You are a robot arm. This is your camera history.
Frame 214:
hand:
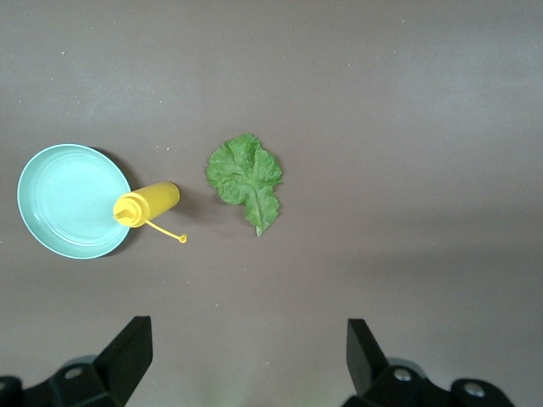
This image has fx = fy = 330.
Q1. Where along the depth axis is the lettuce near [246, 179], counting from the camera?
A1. 0.558 meters

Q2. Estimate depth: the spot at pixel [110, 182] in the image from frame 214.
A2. 0.572 meters

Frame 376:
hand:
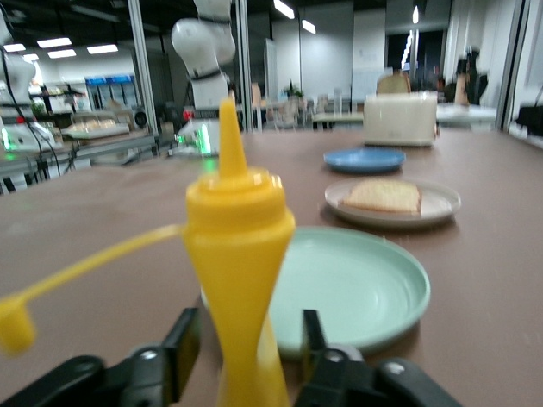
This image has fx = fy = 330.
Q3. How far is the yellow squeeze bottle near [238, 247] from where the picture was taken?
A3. 0.111 meters

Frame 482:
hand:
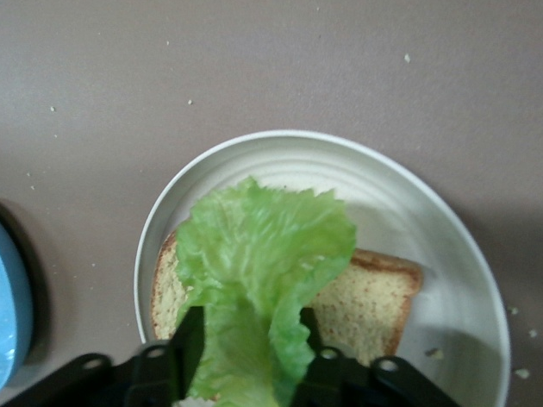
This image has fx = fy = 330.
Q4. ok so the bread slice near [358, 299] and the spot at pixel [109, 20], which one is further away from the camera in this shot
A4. the spot at pixel [109, 20]

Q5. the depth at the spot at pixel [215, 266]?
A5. 0.151 meters

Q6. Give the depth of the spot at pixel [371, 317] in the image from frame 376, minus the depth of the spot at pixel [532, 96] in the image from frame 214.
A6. -0.263 meters

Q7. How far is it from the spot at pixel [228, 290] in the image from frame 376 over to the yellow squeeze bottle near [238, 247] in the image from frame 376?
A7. 0.017 meters

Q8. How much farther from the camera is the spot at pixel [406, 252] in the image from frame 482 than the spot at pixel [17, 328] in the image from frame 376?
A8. 0.065 meters

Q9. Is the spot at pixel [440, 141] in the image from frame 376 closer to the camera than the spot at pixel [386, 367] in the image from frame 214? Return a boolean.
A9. false

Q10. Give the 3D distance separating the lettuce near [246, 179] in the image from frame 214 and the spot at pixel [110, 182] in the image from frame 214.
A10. 0.235 meters

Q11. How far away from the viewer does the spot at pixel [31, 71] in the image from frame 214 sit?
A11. 0.549 meters

